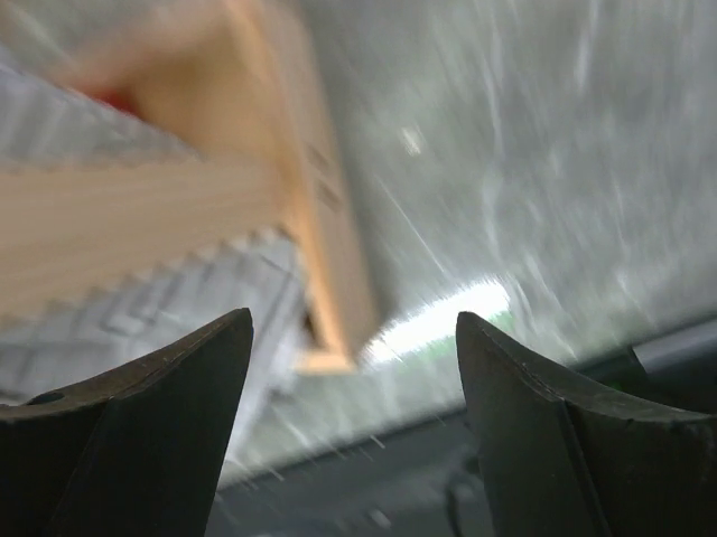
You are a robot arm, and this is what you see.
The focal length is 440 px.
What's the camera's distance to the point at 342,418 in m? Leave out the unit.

0.354

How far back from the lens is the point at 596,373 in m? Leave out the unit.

0.263

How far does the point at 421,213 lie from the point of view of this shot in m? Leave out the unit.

0.280

